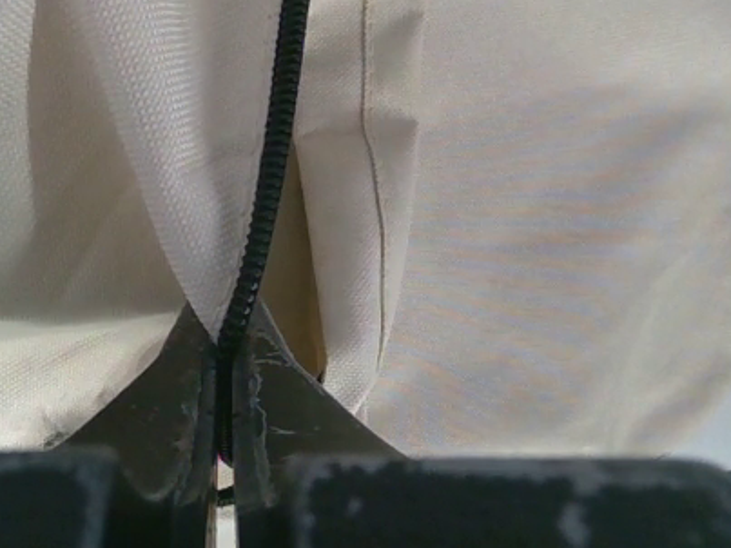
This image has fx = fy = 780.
A string stretched from the point at (563, 146) to the point at (334, 371) would measure 11.4cm.
The picture puts the point at (677, 71) at a depth of 27.0cm.
The z-distance from the camera to the point at (334, 371) is 20.8cm.
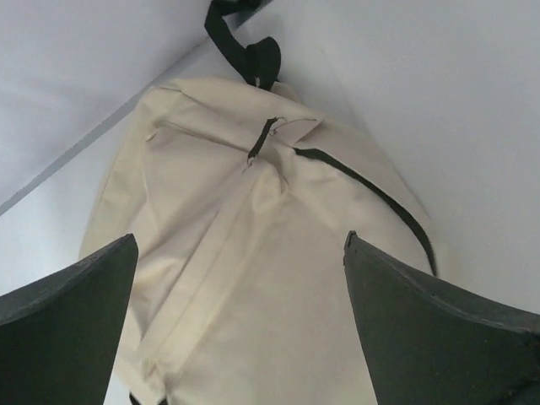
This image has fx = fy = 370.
A string stretched from the point at (159, 175) to the point at (505, 144) would measure 31.0cm.
The picture puts the point at (159, 175) at a depth of 35.9cm.
The z-distance from the camera to the point at (298, 375) is 28.3cm.
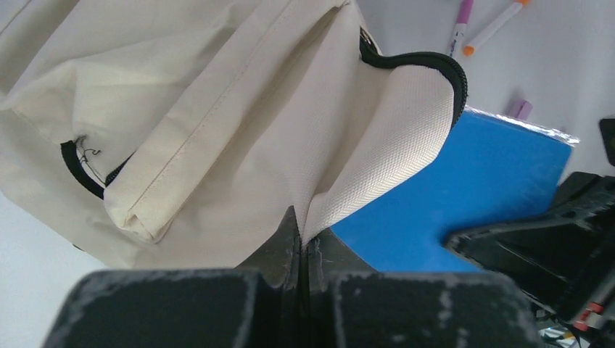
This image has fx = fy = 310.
A string stretched from the point at (44, 157) to the point at (386, 16) would measure 38.1cm.
The picture puts the point at (182, 245) at a depth of 26.1cm.
The z-distance from the camera to the point at (281, 26) is 23.6cm.
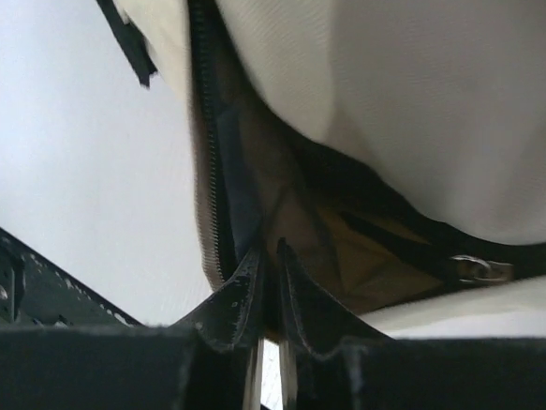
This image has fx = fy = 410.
A string stretched from the point at (367, 148) to the point at (511, 59) would measure 6.2cm.
The picture puts the point at (367, 148) at a depth of 17.6cm.
The z-distance from the camera to the point at (538, 78) is 14.4cm.
